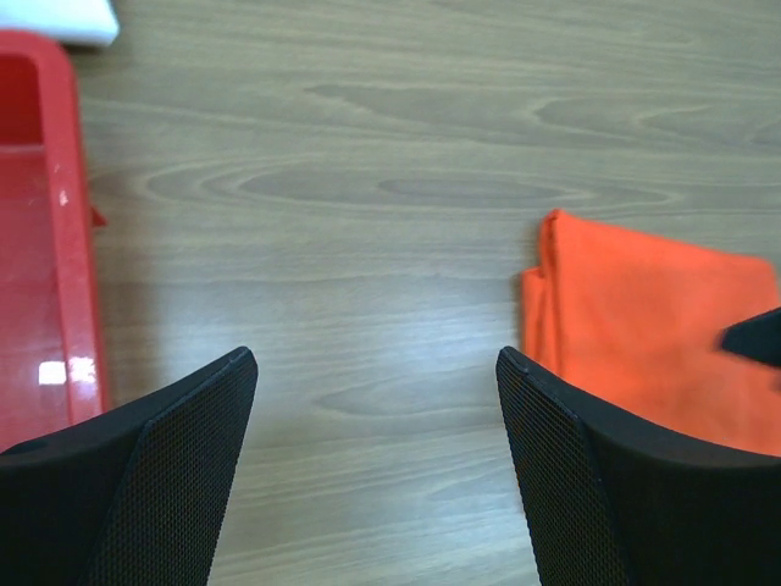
1. Suppose two copies of the orange cloth at (x=627, y=308) slid sideways at the same speed in opposite directions. Which way, left or right, is the one that exits the photo first going?
right
2. Does the part of the orange cloth at (x=627, y=308) lie within pixel columns width / 2 to width?
yes
